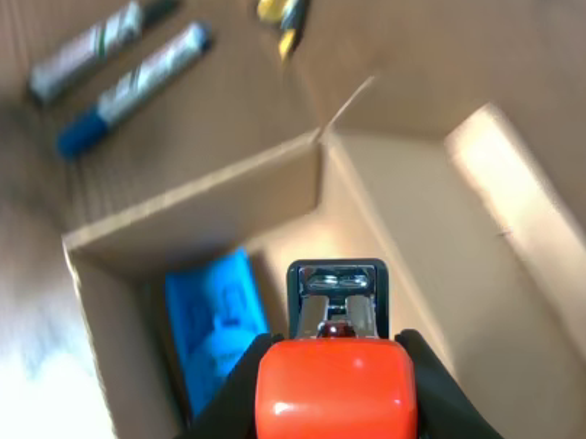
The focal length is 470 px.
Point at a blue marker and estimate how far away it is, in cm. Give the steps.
Pixel: (121, 100)
Edges: (60, 151), (208, 27)
Apparent size = sqrt((208 - 60)**2 + (151 - 27)**2) = 193 px
True size ~ 14.3 cm
Depth = focal length * true size / apparent size = 470 * 14.3 / 193 = 34.8 cm
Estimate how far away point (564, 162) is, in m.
0.36
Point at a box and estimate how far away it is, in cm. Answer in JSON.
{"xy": [411, 187], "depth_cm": 27.8}
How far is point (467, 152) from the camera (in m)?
0.34
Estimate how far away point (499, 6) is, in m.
0.41
